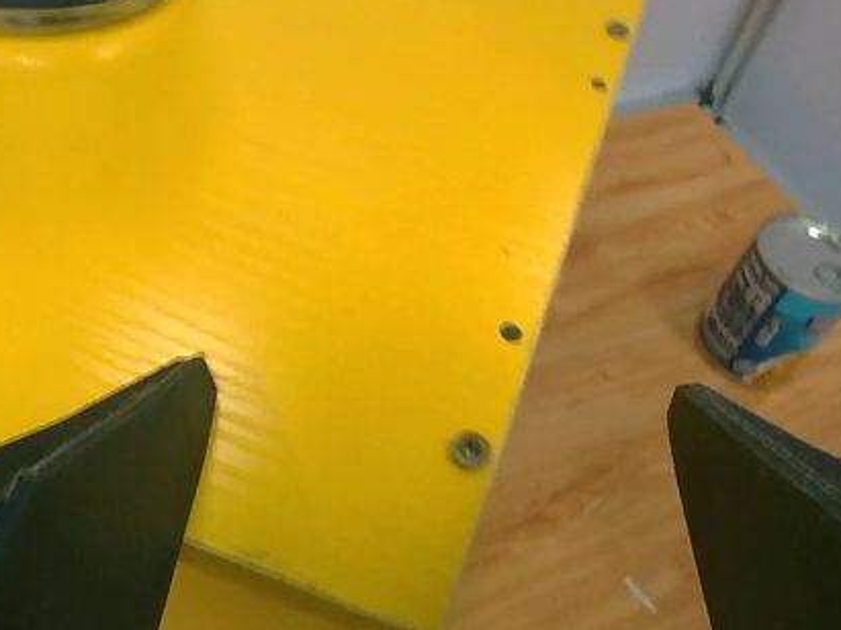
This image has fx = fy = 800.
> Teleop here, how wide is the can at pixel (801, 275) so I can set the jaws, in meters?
0.080 meters
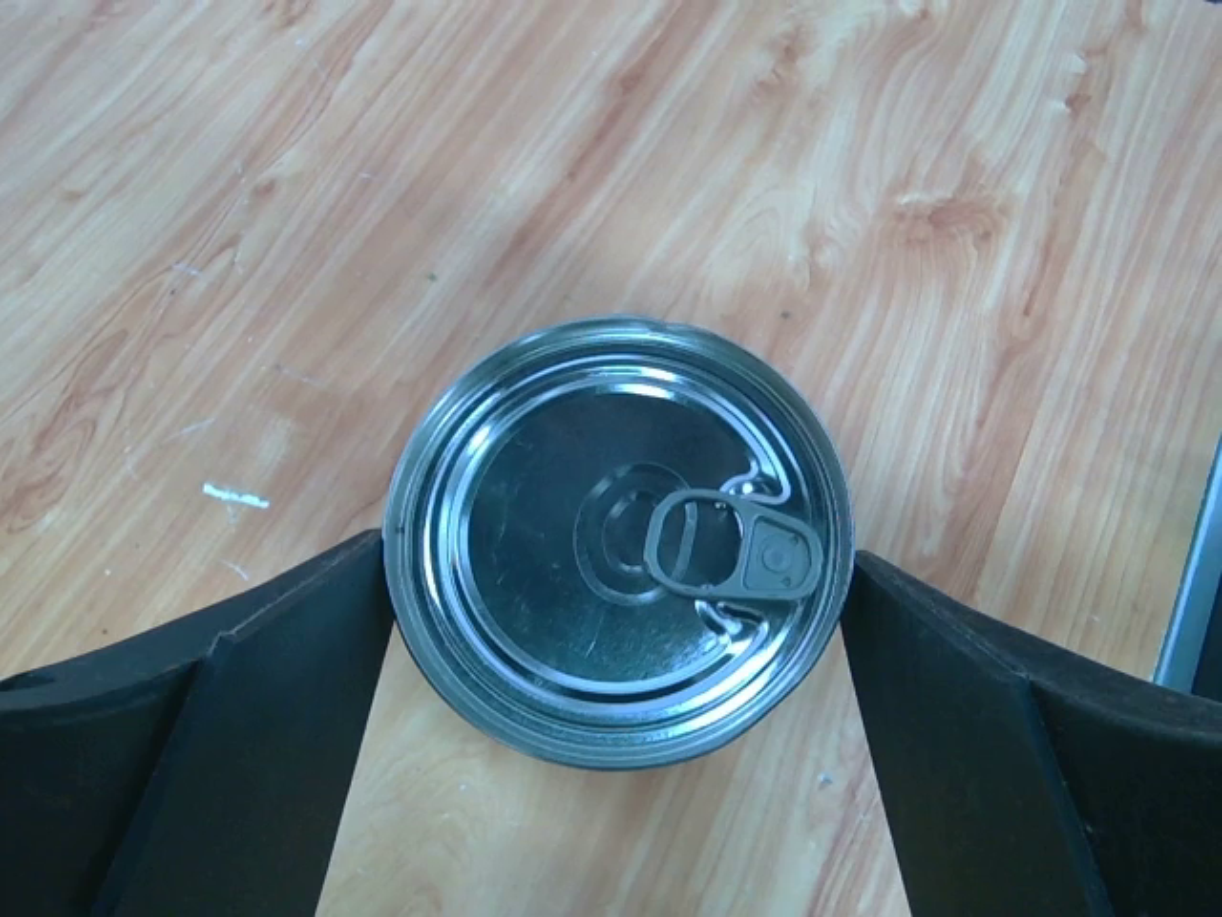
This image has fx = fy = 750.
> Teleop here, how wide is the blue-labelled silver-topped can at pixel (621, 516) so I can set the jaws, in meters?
0.081 meters
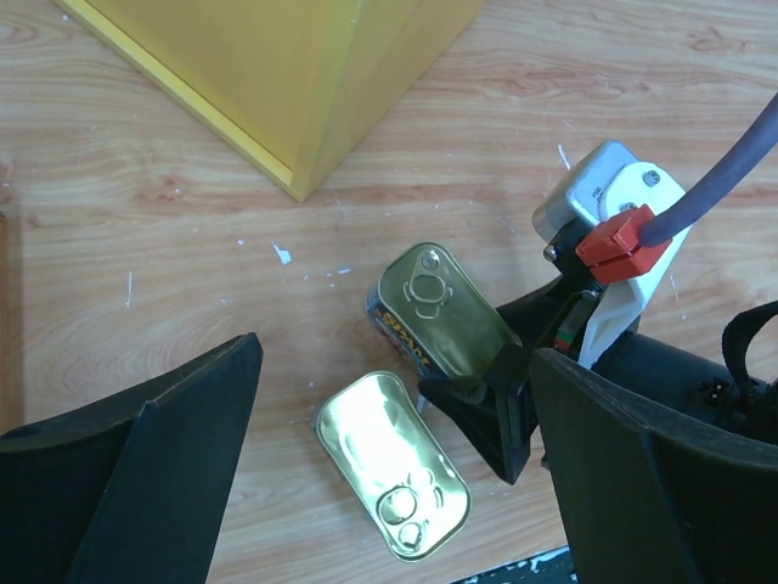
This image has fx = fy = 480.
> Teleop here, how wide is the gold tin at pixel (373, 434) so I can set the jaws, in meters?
0.052 meters
